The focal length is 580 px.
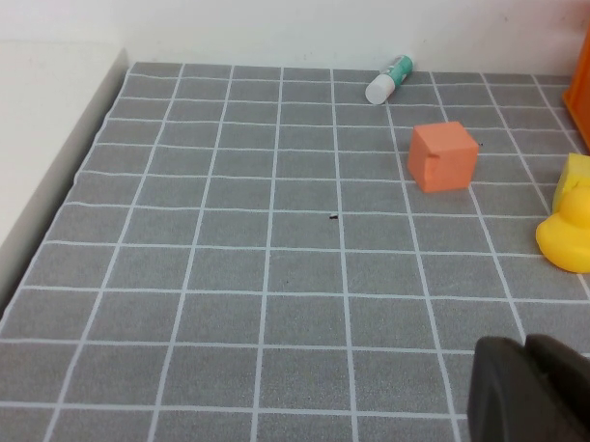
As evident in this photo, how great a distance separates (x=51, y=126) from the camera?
49.6 cm

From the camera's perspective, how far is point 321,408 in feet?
0.992

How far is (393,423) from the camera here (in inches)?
11.68

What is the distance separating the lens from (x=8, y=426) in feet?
0.957

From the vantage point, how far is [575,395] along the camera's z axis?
0.295 feet

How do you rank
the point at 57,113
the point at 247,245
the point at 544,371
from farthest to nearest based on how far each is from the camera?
the point at 57,113 > the point at 247,245 > the point at 544,371

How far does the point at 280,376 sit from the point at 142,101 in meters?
0.342

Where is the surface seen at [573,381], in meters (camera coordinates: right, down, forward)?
(0.043, 0.025, 0.092)

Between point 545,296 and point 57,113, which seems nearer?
point 545,296

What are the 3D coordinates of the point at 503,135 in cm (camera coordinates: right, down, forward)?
(18.3, -7.5, 52.0)

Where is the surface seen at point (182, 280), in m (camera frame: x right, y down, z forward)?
(-0.072, 0.038, 0.373)

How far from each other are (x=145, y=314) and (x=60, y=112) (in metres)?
0.252

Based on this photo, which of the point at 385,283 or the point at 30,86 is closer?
the point at 385,283

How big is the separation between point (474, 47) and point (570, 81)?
0.104m

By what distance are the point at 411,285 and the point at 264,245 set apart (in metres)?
0.103

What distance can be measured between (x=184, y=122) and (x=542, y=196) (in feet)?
1.009

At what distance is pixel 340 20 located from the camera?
59.2cm

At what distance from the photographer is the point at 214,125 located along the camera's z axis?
1.724ft

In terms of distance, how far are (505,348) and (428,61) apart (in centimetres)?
55.5

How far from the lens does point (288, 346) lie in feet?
1.092

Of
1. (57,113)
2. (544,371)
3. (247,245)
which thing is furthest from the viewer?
(57,113)

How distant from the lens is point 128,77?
59.6 cm

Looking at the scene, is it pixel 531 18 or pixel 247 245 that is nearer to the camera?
pixel 247 245
